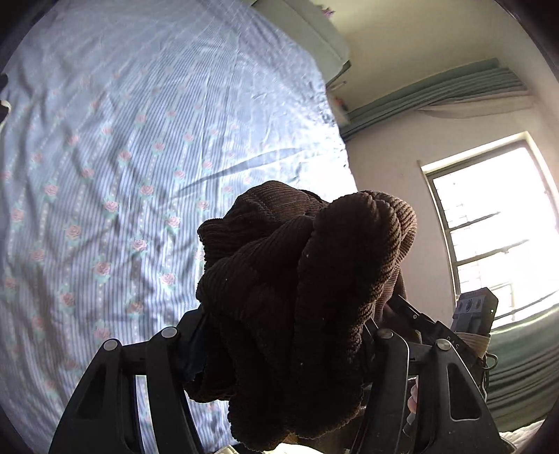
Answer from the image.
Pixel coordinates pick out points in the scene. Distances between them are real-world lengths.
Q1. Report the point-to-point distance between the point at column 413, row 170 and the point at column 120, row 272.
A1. approximately 204.6 centimetres

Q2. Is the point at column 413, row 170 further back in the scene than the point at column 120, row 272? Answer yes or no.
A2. yes

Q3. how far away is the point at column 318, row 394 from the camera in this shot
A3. approximately 6.5 centimetres

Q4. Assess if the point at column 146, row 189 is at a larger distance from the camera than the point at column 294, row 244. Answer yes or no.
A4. yes

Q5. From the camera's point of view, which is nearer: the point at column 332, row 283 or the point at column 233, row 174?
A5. the point at column 332, row 283

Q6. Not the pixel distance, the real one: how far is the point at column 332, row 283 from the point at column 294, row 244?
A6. approximately 2.2 centimetres

